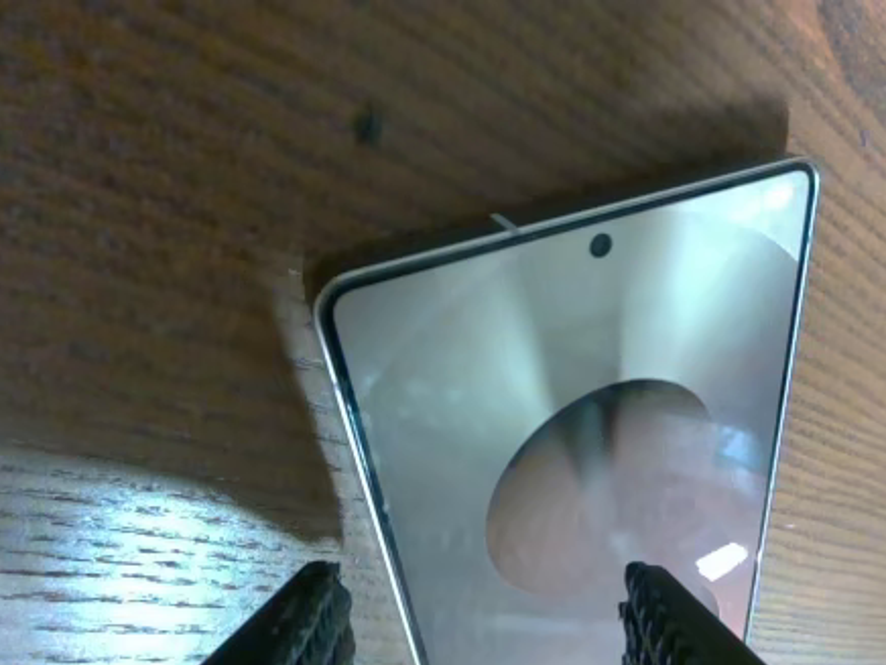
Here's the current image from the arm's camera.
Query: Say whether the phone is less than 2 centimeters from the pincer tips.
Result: No
